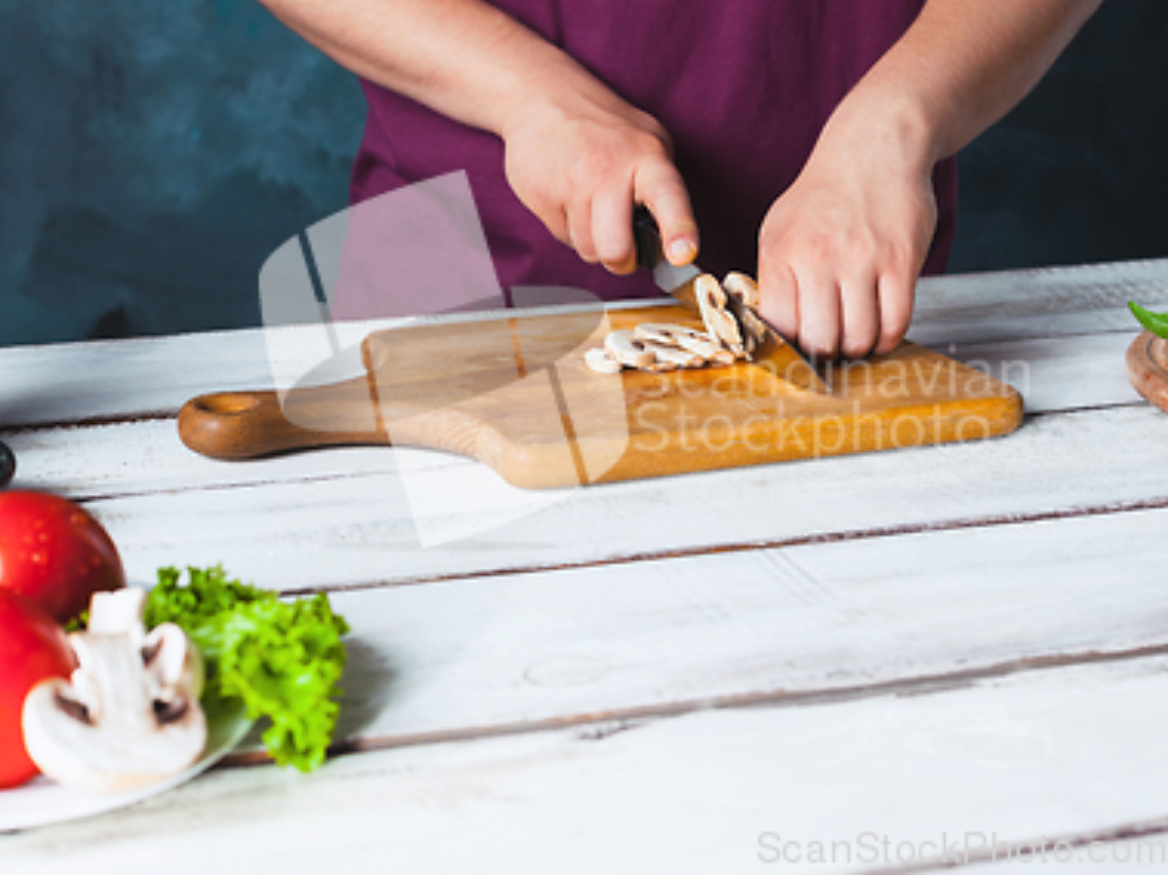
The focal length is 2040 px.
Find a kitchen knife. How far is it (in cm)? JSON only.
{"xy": [682, 291], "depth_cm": 113.8}
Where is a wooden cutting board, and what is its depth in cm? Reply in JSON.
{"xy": [593, 411], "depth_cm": 101.2}
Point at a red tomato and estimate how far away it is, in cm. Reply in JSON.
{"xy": [23, 549], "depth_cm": 75.4}
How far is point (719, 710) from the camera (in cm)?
77.6
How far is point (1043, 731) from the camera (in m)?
0.76
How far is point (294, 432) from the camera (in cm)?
101.1
